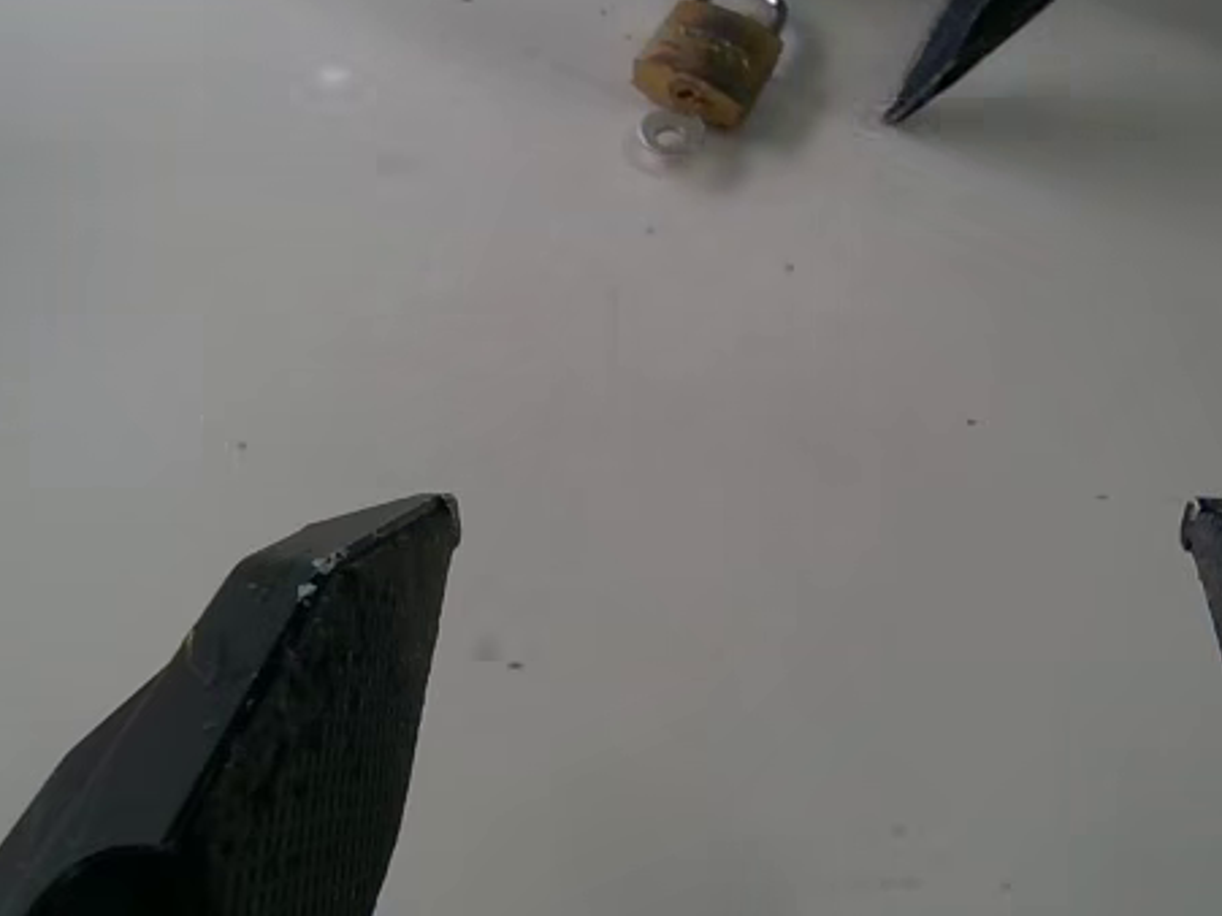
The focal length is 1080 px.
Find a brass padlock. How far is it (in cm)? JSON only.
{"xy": [708, 63], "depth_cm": 21.0}
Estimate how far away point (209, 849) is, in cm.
5.8
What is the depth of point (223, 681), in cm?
6.5
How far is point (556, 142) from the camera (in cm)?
20.5
